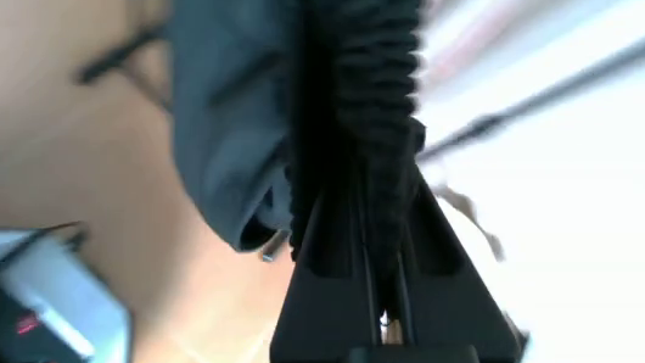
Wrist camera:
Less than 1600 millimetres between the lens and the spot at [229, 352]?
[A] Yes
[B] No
[A]
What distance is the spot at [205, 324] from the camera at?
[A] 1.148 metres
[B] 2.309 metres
[A]
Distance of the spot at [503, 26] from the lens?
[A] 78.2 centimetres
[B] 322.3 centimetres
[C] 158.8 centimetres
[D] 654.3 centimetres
[A]
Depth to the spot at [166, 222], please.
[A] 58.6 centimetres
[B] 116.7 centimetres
[B]
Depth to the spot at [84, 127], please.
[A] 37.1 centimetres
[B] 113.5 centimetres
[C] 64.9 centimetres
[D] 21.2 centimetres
[B]
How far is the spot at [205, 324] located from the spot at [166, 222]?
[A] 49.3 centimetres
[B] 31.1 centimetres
[B]
